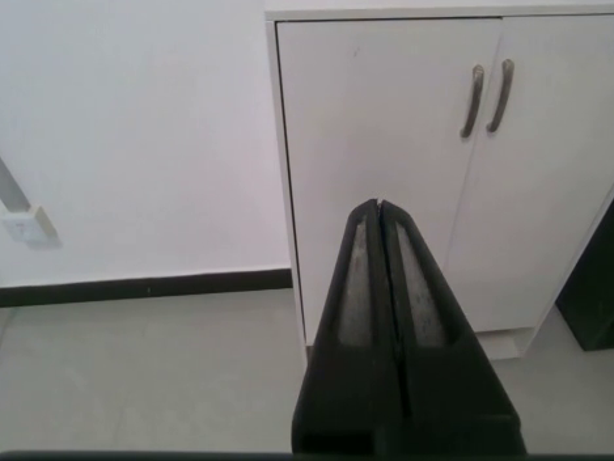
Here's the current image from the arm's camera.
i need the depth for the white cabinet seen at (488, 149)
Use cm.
63.6 cm
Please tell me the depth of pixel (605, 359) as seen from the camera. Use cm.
107.2 cm
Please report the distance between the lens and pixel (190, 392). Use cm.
109.3 cm
